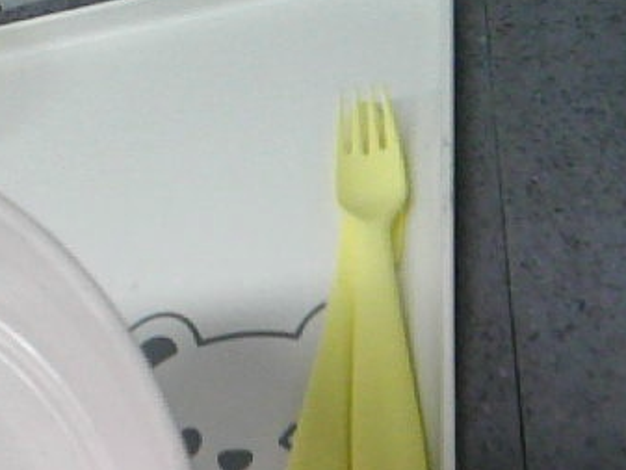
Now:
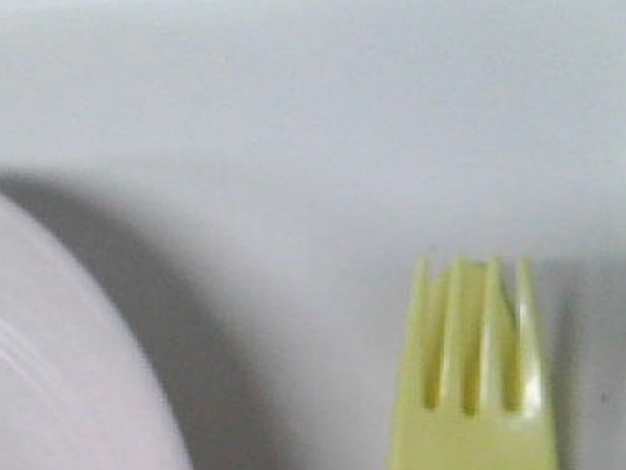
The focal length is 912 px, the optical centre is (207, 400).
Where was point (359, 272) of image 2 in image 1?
[315, 117]
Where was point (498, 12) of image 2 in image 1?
[372, 3]
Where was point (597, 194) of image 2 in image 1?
[417, 66]
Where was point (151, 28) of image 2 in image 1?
[204, 32]
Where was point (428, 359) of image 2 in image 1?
[347, 138]
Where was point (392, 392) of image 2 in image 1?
[334, 161]
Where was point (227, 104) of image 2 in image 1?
[246, 59]
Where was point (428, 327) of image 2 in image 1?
[346, 126]
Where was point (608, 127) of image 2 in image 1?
[421, 41]
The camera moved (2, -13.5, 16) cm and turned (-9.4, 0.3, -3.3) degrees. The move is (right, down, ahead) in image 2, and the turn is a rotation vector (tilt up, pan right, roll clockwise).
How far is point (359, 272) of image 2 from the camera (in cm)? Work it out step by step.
Match in image 1: (315, 117)
Lens distortion: small
Without the rotation = (315, 117) rotated by (9.4, -0.3, 3.3) degrees = (339, -50)
Parallax in y = -50 − 272 = -322 px
Pixels from centre = -50 − 400 = -450 px
Depth = (focal length × move down − pixels from centre × move ahead) / parallax = (912 × (-13.5) − (-450) × 16) / (-322) = (-12312 − (-7200)) / (-322) = -5112 / (-322) = 15.9 cm
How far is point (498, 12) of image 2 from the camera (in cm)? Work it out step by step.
Match in image 1: (372, 3)
Lens distortion: small
Without the rotation = (372, 3) rotated by (9.4, -0.3, 3.3) degrees = (411, -178)
Parallax in y = -178 − 12 = -190 px
Pixels from centre = -178 − 400 = -578 px
Depth = (focal length × move down − pixels from centre × move ahead) / parallax = (912 × (-13.5) − (-578) × 16) / (-190) = (-12312 − (-9248)) / (-190) = -3064 / (-190) = 16.1 cm
